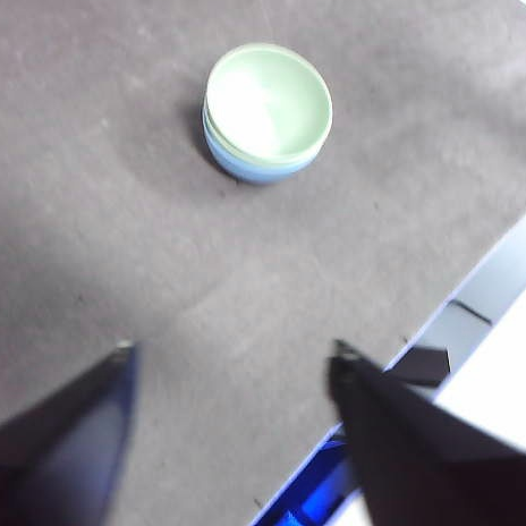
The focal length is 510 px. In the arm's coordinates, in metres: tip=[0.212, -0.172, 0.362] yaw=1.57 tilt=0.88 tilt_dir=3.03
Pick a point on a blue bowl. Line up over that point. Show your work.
Blue bowl: pixel (249, 171)
Going straight down, the gripper lands at: (181, 488)
Error right in the image ≈ 0.060 m
Error up in the image ≈ 0.311 m
Image right, in the arm's axes = (cos(yaw), sin(yaw)) = (cos(1.57), sin(1.57)) = (0.001, 1.000)
Image up, in the arm's axes = (-sin(yaw), cos(yaw)) = (-1.000, 0.001)
Move = error right · image right + error up · image up = 0.060 · (0.001, 1.000) + 0.311 · (-1.000, 0.001) = (-0.311, 0.060) m
Target = tip + move = (0.212, -0.172) + (-0.311, 0.060) = (-0.099, -0.112) m
Distance to move = √((-0.311)² + 0.060²) = 0.317 m
Lined up already (within 0.02 m)? 0.317 ≥ 0.02, so no
